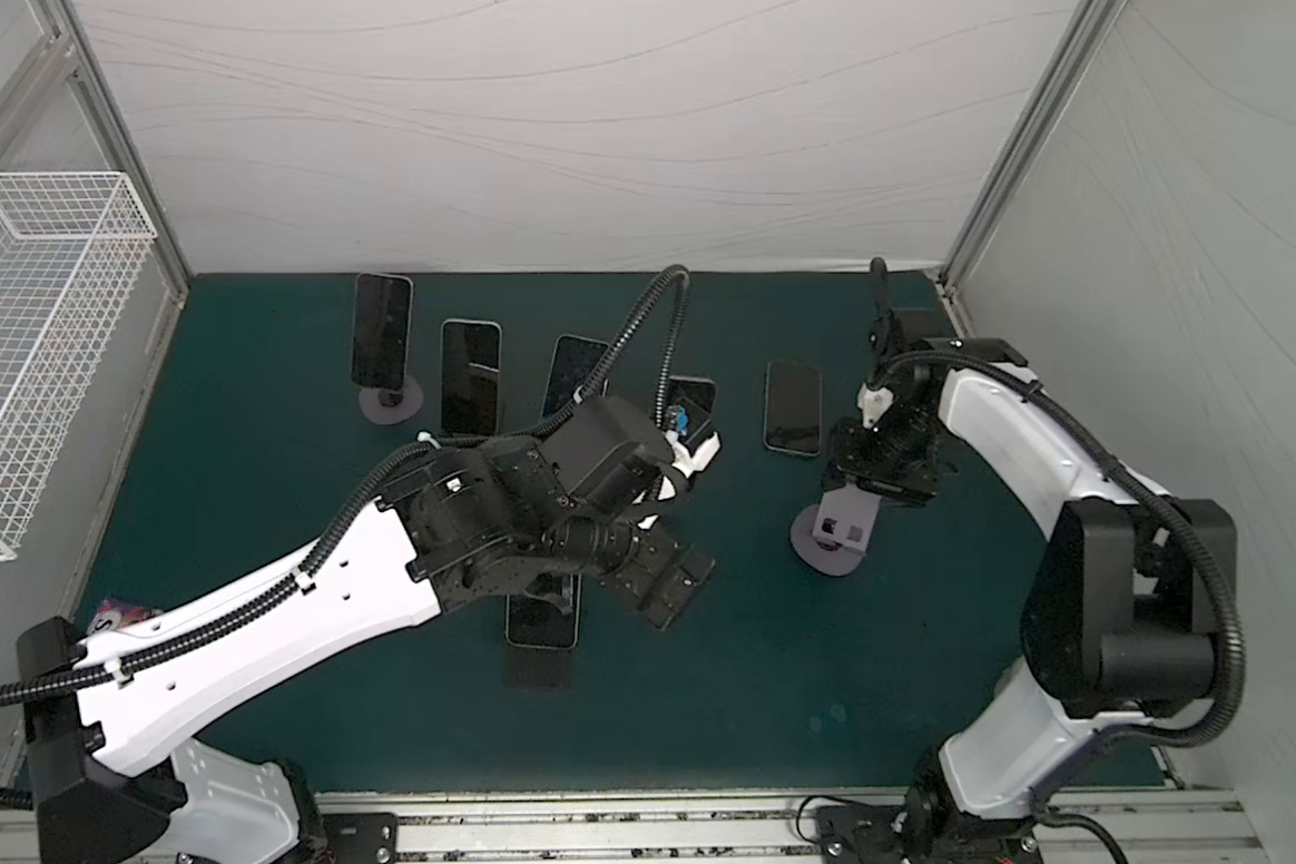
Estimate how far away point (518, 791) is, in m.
0.792
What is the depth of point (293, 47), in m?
0.980
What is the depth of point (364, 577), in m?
0.436
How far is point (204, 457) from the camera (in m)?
1.034
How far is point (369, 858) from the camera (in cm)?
74.9
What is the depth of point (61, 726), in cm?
44.9
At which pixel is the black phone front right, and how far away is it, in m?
(794, 392), 1.103 m
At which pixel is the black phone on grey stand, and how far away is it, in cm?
(582, 357), 97.4 cm
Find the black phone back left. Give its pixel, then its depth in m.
(384, 361), 1.028 m
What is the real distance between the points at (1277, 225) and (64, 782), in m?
1.024
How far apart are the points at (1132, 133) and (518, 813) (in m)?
0.989
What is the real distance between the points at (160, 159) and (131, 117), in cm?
6.9
